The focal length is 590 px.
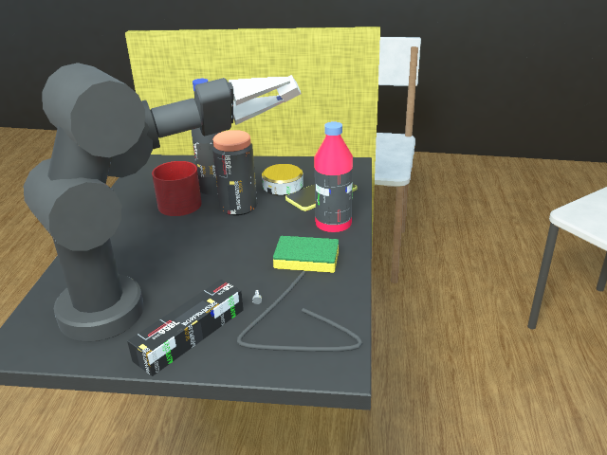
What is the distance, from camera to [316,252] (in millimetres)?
988

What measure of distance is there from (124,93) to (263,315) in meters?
0.37

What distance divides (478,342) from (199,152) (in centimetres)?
131.6

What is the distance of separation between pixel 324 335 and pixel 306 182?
0.47 meters

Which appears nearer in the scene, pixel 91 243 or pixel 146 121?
pixel 91 243

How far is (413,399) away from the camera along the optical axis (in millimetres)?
1853

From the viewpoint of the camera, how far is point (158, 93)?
1415 millimetres

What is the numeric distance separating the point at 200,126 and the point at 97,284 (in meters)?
0.29

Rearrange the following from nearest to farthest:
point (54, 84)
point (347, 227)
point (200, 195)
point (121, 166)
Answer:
1. point (54, 84)
2. point (121, 166)
3. point (347, 227)
4. point (200, 195)

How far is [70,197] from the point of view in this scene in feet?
2.43

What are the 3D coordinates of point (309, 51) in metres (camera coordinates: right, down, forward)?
(0.014, -0.393, 1.329)

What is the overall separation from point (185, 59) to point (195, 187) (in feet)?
1.25

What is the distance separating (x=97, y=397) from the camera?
188.5 cm

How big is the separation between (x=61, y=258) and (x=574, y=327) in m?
1.85

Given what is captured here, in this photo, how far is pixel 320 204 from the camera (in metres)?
1.07

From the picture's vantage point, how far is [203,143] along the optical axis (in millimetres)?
1163

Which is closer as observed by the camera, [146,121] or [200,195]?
[146,121]

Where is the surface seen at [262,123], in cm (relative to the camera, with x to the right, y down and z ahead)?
(-10.0, -25.1, 143.1)

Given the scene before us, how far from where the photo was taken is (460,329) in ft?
6.96

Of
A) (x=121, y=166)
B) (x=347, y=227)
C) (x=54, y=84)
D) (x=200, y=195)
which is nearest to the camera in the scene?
(x=54, y=84)

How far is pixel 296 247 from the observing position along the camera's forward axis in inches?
39.45

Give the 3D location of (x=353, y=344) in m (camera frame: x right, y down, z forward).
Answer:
(0.070, 0.164, 0.836)

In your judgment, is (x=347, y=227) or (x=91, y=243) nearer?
(x=91, y=243)
